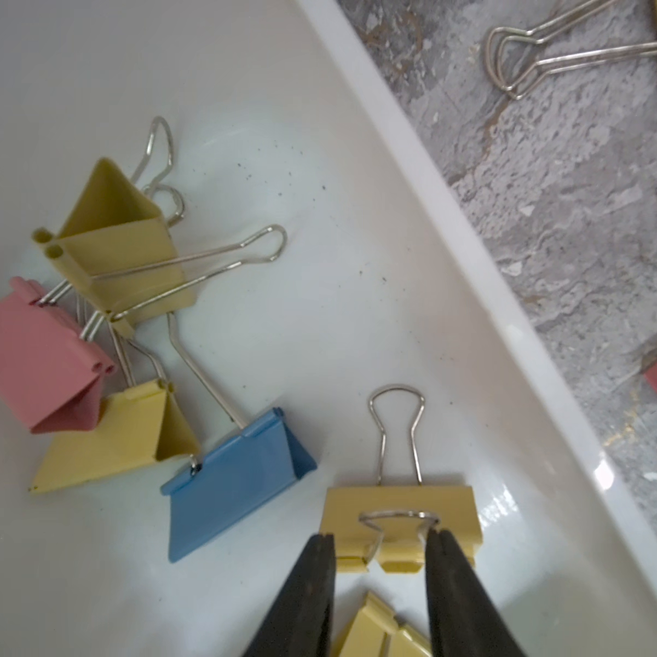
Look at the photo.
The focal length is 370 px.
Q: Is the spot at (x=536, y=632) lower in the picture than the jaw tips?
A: yes
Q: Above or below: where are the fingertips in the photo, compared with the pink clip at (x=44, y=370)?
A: below
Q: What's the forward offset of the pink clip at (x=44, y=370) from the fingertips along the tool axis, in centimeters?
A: 3.4
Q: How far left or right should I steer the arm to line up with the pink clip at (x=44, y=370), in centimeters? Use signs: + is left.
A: 10.2
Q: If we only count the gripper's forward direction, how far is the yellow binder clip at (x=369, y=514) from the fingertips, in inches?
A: 0.8
